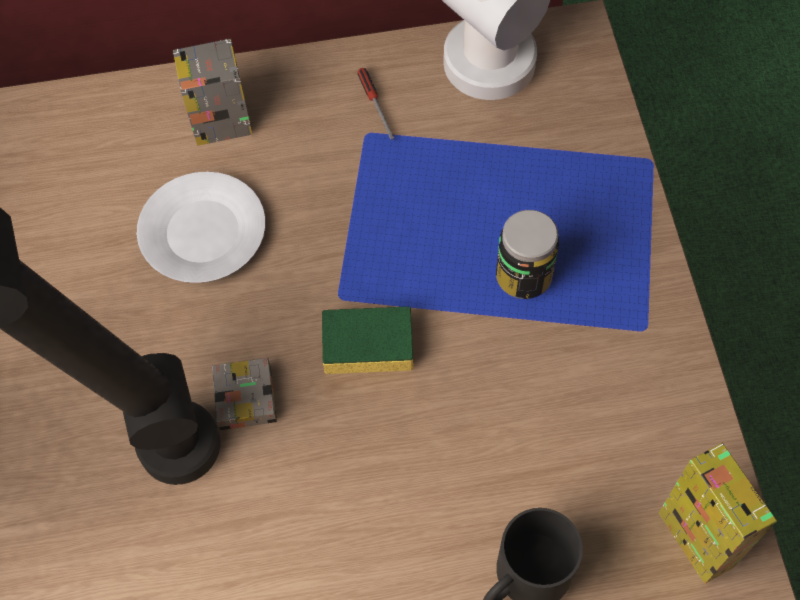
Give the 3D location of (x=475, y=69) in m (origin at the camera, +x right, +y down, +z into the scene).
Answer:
(0.102, -0.310, 1.587)

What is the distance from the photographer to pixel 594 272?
1482 mm

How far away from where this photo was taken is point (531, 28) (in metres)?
1.525

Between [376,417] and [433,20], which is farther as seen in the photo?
[433,20]

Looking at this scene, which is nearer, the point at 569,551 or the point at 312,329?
the point at 569,551

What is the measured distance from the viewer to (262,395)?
1.385 metres

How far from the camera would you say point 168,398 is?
48.35 inches

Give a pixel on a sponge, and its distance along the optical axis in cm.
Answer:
(367, 340), 140.5 cm

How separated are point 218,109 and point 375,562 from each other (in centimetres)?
61.3

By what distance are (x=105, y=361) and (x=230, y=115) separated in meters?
0.531

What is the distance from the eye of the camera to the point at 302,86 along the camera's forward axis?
162.3 cm

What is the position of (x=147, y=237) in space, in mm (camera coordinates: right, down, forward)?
(-322, -80, 1502)

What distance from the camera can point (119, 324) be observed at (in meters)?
1.462

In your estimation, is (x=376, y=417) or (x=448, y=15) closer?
(x=376, y=417)

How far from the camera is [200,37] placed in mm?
1896

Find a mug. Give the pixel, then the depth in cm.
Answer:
(537,557), 131.5 cm

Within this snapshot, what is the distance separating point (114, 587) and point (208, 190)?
51.9cm

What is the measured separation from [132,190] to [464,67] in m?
0.472

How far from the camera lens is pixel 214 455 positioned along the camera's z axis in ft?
4.468
